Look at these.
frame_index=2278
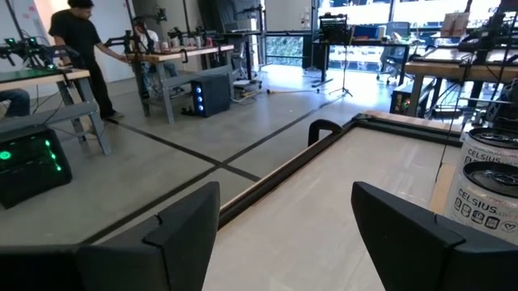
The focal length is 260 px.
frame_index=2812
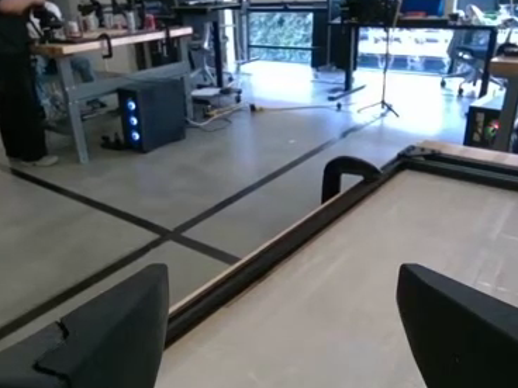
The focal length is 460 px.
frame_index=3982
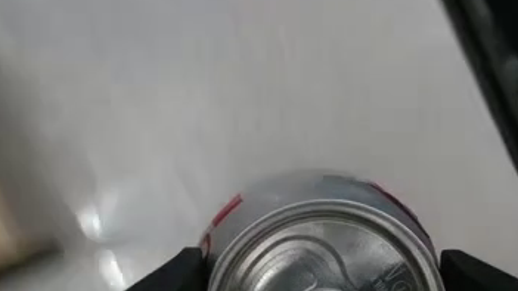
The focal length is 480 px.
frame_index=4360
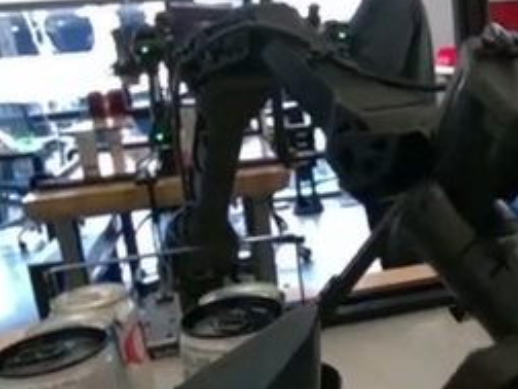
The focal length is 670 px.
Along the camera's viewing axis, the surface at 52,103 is 3.95 m out.
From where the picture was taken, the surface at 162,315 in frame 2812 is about 0.10 m away.
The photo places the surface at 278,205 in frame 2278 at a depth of 0.50 m.
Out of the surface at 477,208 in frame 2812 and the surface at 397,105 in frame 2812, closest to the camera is the surface at 477,208 in frame 2812.
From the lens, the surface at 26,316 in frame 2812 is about 1.66 m away.
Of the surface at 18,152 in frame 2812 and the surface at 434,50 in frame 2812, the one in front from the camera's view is the surface at 18,152 in frame 2812.
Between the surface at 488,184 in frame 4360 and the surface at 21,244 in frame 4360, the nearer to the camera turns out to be the surface at 488,184 in frame 4360.
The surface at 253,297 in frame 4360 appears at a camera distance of 0.38 m.
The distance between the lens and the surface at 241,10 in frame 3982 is 0.25 m.
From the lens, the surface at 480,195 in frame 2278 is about 0.20 m away.
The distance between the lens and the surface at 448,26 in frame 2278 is 2.44 m.
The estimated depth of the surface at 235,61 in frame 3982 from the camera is 0.25 m.
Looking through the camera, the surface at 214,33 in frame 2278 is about 3.35 m away.
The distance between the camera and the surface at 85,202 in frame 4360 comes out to 2.04 m.
